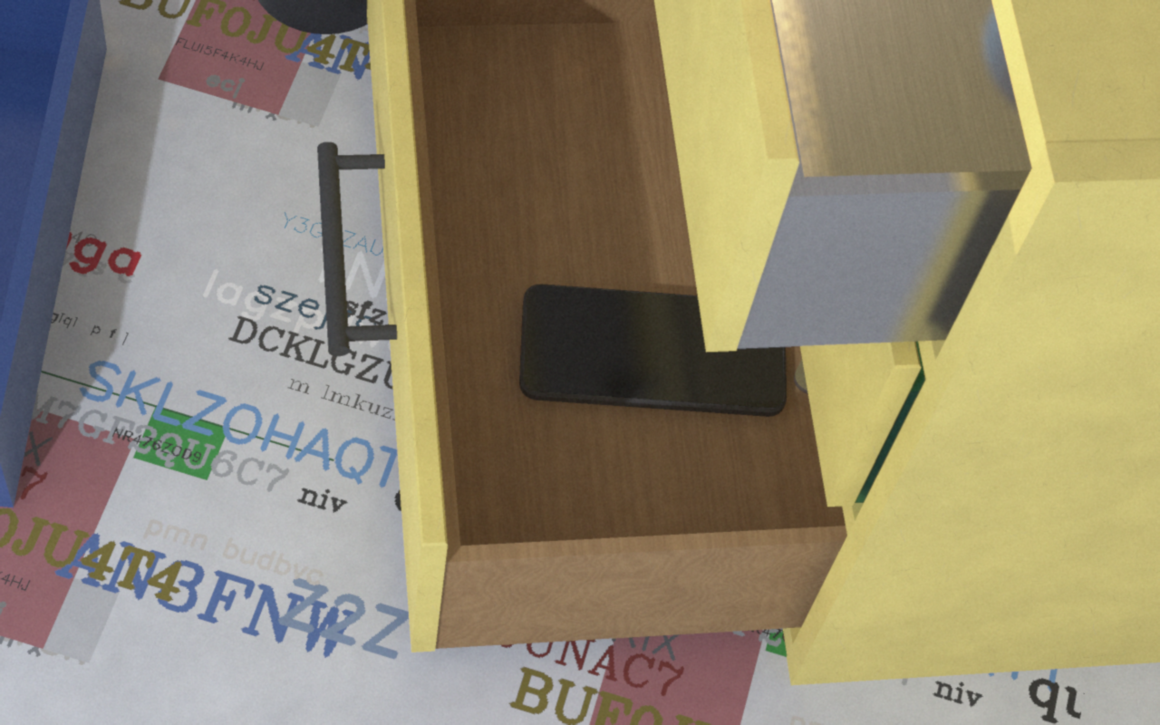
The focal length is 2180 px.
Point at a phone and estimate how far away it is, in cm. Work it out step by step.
Location: (639, 354)
Edges: (521, 340), (785, 359)
Size in the image = √((785 - 521)² + (359 - 340)²) = 265 px
True size ≈ 14.6 cm
Distance from the camera = focal length · true size / size in the image = 2180 · 14.6 / 265 = 120.1 cm
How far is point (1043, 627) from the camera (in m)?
1.10
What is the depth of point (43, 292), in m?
1.17
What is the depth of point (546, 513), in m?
1.15
